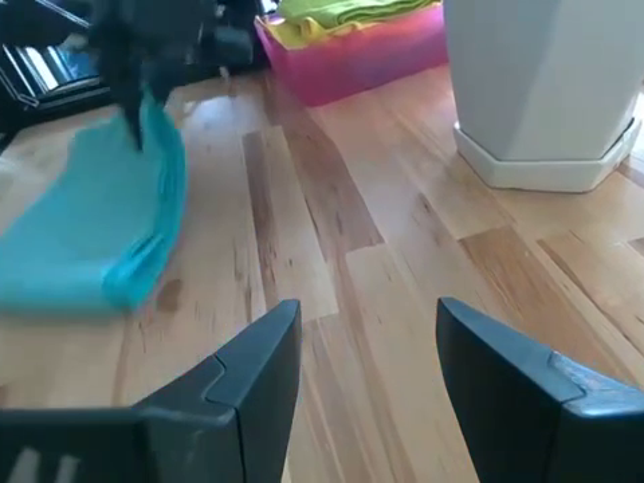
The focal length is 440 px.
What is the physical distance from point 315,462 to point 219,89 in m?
0.51

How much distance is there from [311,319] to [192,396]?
201mm

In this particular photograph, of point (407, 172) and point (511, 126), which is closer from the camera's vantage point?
point (511, 126)

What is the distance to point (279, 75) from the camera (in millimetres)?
553

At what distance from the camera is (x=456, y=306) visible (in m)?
0.10

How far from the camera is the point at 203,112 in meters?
0.54

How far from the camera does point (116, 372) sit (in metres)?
0.26

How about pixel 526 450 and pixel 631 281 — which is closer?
pixel 526 450

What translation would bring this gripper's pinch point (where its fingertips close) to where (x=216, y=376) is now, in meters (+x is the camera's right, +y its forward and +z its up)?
(-0.029, -0.042, -0.001)

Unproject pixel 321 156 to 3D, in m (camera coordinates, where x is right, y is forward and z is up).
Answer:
(0.000, 0.404, 0.079)

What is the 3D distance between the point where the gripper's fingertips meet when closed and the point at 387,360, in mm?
130

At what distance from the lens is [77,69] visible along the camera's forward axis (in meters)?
0.70

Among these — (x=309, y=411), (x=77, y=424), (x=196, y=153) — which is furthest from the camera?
(x=196, y=153)

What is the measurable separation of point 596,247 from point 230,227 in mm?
255

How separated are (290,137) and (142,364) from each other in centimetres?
26.7

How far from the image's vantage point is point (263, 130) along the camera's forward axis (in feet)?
1.54

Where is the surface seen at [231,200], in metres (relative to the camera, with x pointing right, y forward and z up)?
(-0.078, 0.378, 0.035)

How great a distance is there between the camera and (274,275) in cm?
29.5

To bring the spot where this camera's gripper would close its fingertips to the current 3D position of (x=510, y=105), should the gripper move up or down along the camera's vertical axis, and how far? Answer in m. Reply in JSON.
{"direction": "up", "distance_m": 0.106}

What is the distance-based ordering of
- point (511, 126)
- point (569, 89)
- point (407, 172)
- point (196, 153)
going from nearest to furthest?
point (569, 89) < point (511, 126) < point (407, 172) < point (196, 153)

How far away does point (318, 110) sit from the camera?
0.48 meters

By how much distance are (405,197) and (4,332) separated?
0.990 ft

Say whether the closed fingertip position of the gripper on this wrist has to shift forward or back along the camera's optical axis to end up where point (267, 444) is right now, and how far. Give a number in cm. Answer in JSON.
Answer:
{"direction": "back", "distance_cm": 3.5}

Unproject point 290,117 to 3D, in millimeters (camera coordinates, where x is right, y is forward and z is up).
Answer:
(-34, 479, 136)

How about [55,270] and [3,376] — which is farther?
[55,270]

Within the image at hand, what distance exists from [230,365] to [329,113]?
43.0 centimetres

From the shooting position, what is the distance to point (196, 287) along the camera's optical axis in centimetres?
30.1
